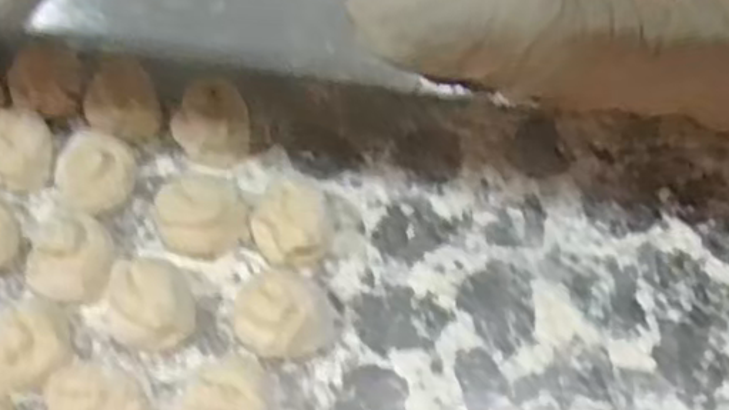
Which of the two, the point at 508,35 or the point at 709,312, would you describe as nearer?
the point at 709,312

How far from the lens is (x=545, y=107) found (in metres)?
0.604

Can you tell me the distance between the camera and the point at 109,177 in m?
0.556

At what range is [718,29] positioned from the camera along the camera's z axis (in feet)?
1.935

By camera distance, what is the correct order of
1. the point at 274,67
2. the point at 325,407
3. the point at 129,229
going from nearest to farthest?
the point at 325,407 < the point at 129,229 < the point at 274,67

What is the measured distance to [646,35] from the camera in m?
0.589

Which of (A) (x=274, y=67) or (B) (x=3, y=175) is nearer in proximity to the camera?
(B) (x=3, y=175)

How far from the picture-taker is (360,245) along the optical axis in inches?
22.11

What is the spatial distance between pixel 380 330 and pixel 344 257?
52 mm

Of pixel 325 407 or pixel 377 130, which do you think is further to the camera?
pixel 377 130

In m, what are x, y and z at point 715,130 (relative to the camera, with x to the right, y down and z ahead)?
(0.229, -0.048, 0.599)

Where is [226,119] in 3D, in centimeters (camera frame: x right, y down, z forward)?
(-8.8, -5.4, 56.5)

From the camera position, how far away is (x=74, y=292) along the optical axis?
1.732 feet

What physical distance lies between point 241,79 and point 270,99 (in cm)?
2.7

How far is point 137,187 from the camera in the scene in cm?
57.8

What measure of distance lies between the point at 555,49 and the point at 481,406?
23.5 cm

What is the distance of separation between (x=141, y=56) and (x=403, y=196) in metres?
0.207

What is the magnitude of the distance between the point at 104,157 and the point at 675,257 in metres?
0.358

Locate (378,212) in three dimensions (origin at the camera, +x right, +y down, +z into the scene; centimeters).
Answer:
(0.9, 0.5, 57.1)

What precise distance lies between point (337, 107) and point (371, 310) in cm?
14.8

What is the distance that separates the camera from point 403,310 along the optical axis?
0.544 meters

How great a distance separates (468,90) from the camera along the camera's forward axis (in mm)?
611

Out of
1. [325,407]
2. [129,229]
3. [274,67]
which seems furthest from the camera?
[274,67]
